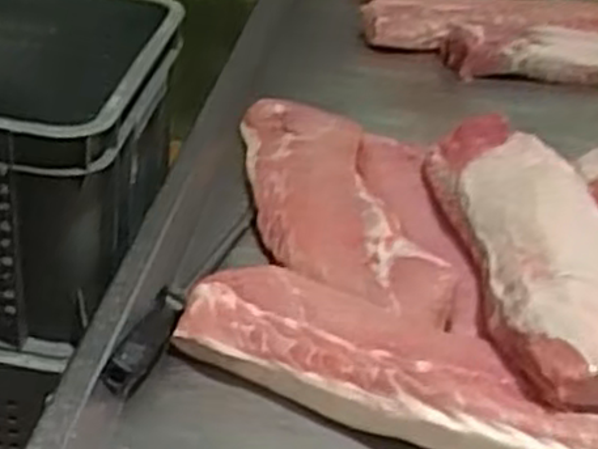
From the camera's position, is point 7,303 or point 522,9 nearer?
point 7,303

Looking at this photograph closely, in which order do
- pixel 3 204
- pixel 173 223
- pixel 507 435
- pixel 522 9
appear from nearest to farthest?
pixel 507 435 → pixel 3 204 → pixel 173 223 → pixel 522 9

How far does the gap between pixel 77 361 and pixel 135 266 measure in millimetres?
155

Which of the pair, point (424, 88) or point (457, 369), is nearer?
point (457, 369)

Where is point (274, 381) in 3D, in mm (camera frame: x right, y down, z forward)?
(-21, 131, 786)

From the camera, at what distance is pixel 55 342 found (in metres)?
0.94

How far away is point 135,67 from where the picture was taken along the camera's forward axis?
92.0cm

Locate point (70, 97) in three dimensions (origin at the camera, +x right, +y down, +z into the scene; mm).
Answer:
(-283, -157, 1156)

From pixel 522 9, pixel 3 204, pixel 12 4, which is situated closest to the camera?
pixel 3 204

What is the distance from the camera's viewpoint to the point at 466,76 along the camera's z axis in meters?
1.51

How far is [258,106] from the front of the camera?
1.20 meters

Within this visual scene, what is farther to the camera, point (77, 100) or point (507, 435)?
point (77, 100)

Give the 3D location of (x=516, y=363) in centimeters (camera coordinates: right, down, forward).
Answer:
(17.2, 11.1, 77.0)

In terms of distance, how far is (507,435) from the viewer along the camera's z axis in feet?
2.38

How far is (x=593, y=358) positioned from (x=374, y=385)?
0.536 feet

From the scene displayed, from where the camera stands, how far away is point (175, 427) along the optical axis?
74.7 centimetres

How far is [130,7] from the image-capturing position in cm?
107.8

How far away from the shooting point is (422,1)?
5.328ft

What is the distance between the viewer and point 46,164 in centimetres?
80.7

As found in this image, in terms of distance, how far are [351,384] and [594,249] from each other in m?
0.25

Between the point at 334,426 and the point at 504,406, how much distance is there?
13.7 centimetres

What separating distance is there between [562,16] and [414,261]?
0.93 m

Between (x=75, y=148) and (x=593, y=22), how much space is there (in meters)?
1.15
